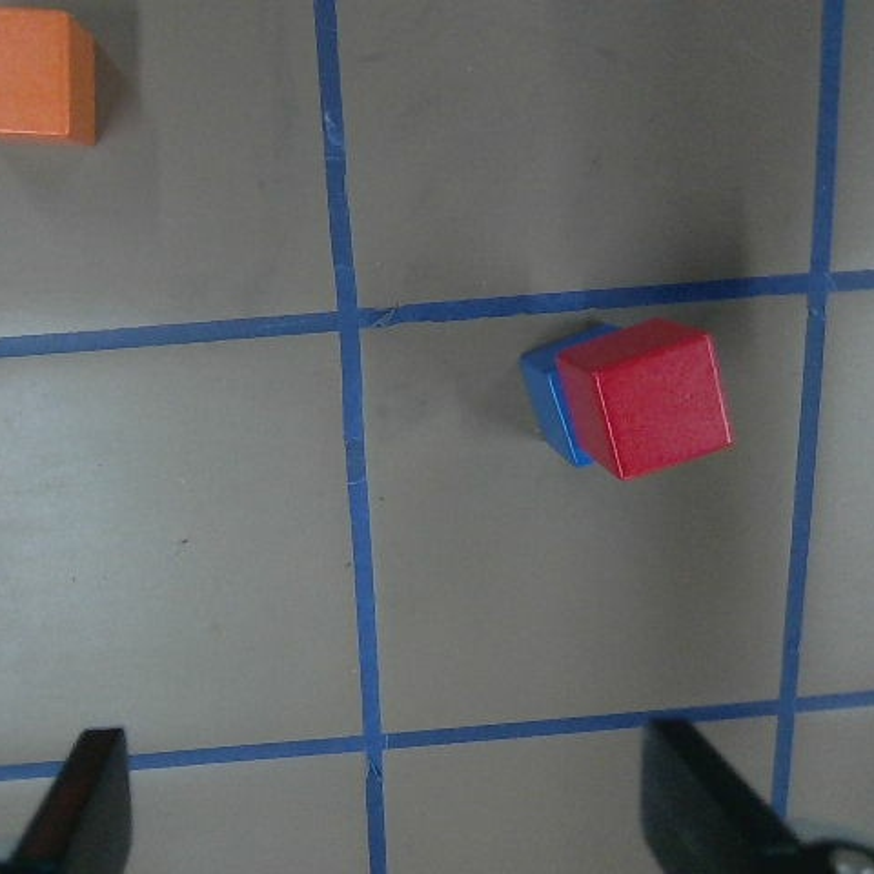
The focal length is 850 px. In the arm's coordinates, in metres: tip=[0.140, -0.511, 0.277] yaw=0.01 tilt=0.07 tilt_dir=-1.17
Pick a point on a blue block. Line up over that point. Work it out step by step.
Blue block: at (548, 392)
Where the gripper would land: (325, 453)
Offset right in the image ~ 0.101 m
Offset up in the image ~ 0.035 m
Image right, in the arm's axes = (cos(yaw), sin(yaw)) = (cos(0.01), sin(0.01)) = (1.000, 0.010)
Image up, in the arm's axes = (-sin(yaw), cos(yaw)) = (-0.010, 1.000)
Move = offset right * image right + offset up * image up = 0.101 * (1.000, 0.010) + 0.035 * (-0.010, 1.000) = (0.101, 0.036) m
Target = tip + move = (0.140, -0.511) + (0.101, 0.036) = (0.241, -0.475) m
Distance to move = sqrt(0.101**2 + 0.036**2) = 0.107 m
Lined up before moving (within 0.02 m)? 0.107 >= 0.02, so no
